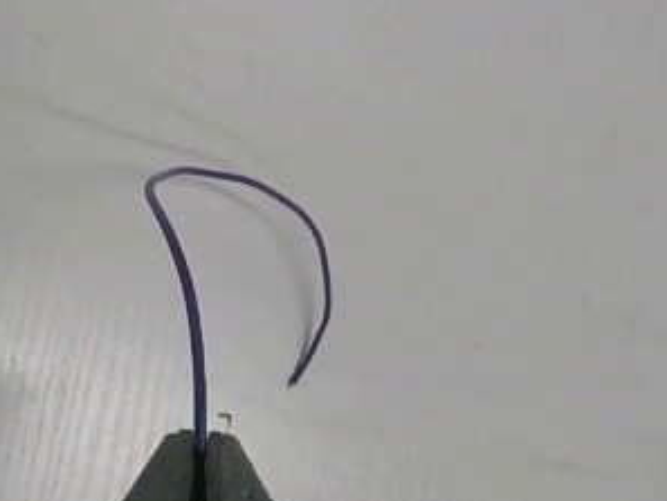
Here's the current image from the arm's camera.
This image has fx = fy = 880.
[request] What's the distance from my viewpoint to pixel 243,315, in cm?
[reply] 25.1 cm
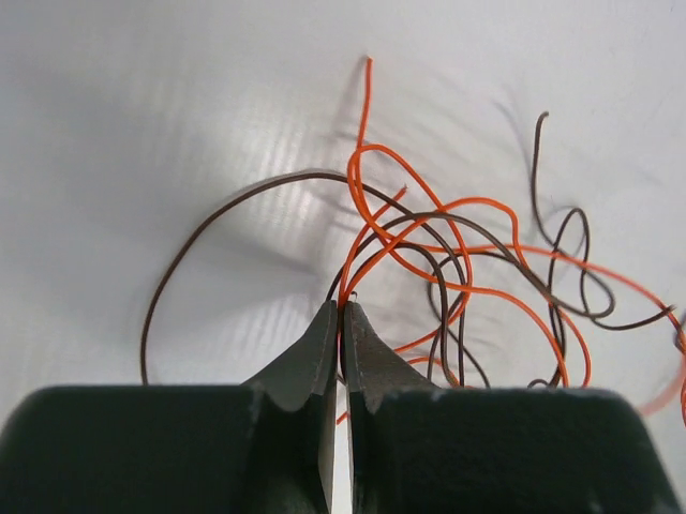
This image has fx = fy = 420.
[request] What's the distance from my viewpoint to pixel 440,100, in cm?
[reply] 15.8 cm
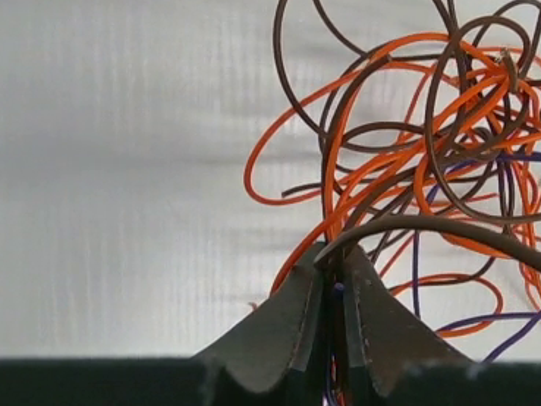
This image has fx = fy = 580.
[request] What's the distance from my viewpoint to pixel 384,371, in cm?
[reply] 7.0 cm
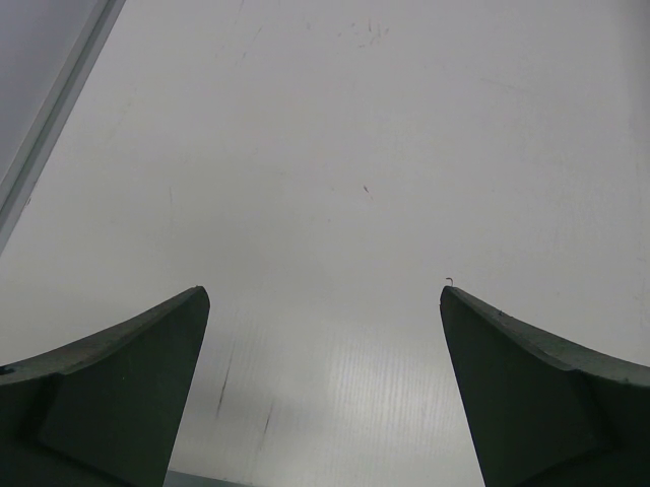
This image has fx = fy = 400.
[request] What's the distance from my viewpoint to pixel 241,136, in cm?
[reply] 39.7 cm
